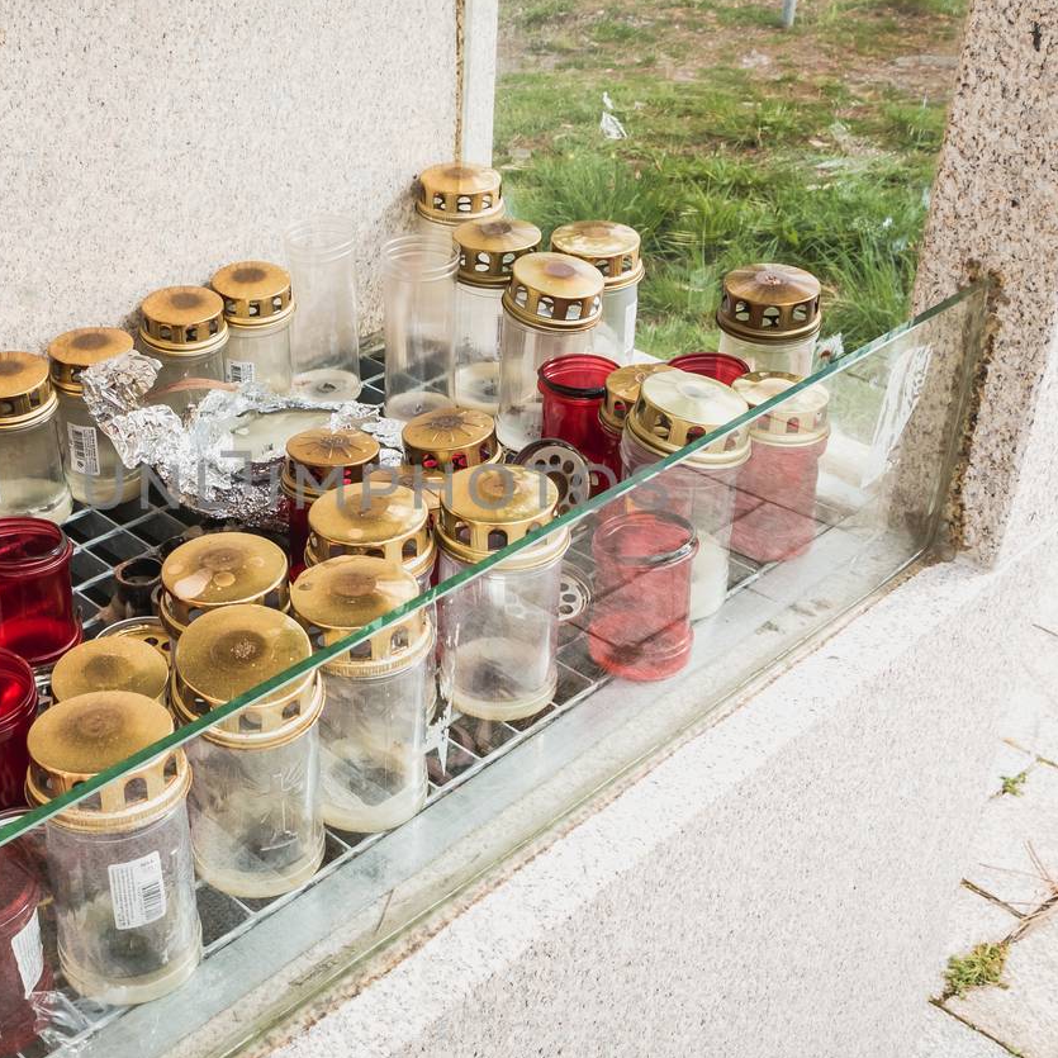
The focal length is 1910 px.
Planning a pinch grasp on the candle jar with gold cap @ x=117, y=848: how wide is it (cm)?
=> Somewhere near 6.5cm.
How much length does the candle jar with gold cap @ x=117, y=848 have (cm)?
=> around 14.6cm
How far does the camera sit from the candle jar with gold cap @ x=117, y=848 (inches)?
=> It's roughly 34.5in from the lens.
